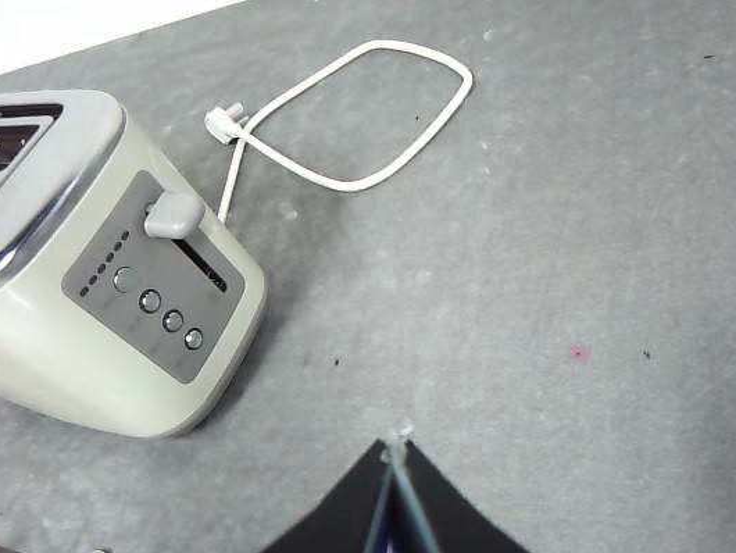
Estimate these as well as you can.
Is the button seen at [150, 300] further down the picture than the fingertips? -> no
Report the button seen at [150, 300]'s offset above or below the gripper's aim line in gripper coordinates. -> down: 4.1cm
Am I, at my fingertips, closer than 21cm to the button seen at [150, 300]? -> no
